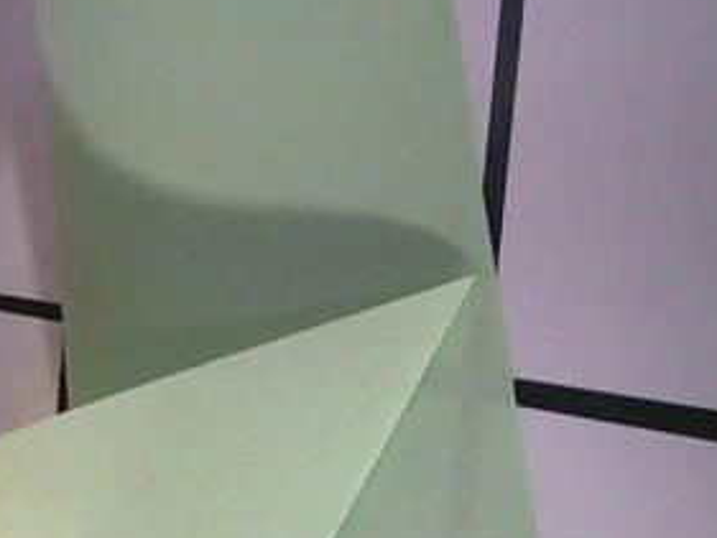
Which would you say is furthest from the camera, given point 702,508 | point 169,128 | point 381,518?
point 169,128

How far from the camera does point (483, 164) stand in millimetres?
154

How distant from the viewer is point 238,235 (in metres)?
0.18

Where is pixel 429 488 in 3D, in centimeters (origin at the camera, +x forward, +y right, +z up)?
(15.6, 1.1, -3.4)

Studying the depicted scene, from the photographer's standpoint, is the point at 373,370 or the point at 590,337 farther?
the point at 373,370

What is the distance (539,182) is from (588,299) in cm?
1.8

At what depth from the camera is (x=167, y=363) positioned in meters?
0.19

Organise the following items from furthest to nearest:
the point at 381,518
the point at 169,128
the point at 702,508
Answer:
the point at 169,128
the point at 381,518
the point at 702,508

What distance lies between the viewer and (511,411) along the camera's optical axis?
149 millimetres

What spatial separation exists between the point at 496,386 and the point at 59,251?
0.11 metres

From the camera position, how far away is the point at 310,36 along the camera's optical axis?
17.6 cm

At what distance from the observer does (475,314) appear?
0.502 feet

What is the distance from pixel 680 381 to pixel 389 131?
0.06 m

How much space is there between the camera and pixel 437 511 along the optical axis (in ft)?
0.51

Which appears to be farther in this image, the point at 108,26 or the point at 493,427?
the point at 108,26

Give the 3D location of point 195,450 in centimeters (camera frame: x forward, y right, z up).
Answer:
(17.1, -2.8, -3.1)

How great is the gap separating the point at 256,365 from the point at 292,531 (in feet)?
0.09

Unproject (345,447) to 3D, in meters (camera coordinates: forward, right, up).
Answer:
(0.164, -0.002, -0.029)

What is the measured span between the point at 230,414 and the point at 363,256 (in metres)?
0.04

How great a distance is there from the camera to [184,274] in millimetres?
192

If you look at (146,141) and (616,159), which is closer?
(616,159)

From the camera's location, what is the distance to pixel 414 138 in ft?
0.53

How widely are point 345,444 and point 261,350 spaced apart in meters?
0.02
